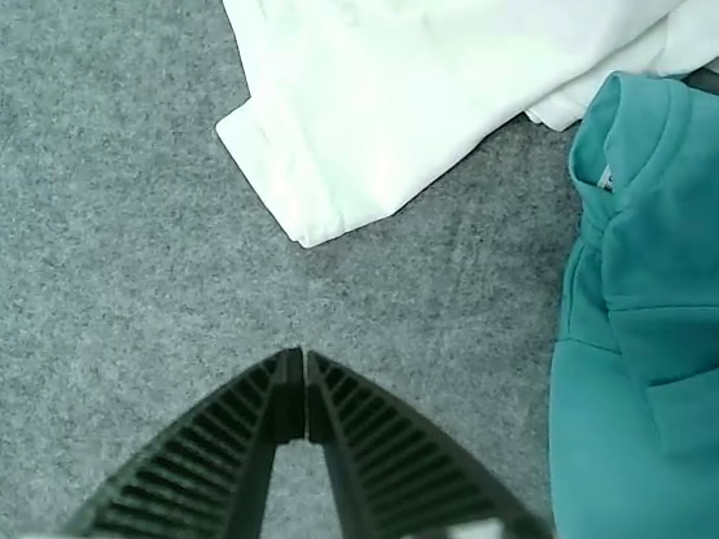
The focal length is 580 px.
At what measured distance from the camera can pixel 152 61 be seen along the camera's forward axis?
32.8 cm

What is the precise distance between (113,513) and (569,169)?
23.6 cm

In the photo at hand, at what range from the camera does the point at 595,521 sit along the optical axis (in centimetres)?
24.9

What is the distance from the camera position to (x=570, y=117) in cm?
26.6

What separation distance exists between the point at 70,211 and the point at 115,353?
3.37 inches

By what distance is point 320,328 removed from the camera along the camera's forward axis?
0.944ft

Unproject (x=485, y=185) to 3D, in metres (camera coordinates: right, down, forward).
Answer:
(0.060, -0.040, 0.282)

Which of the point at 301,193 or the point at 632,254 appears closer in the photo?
the point at 632,254

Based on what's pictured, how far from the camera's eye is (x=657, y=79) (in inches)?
9.55

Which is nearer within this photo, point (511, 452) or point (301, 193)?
point (511, 452)

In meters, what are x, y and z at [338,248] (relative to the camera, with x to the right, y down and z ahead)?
(-0.010, -0.011, 0.292)

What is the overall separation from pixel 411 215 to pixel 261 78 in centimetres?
10.4

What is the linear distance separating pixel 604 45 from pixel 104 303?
27.0 cm

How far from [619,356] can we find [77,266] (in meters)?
0.276

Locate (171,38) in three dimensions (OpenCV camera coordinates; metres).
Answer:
(-0.106, -0.131, 0.327)

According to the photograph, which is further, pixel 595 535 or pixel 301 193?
pixel 301 193

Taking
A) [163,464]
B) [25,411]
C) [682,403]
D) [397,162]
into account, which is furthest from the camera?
[25,411]

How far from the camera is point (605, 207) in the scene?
0.251m

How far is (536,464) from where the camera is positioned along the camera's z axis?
0.260m

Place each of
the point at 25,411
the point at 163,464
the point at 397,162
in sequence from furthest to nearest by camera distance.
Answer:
the point at 25,411 > the point at 397,162 > the point at 163,464

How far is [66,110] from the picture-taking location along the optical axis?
1.097ft

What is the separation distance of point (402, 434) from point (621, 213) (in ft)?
0.604

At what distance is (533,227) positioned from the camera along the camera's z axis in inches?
10.85
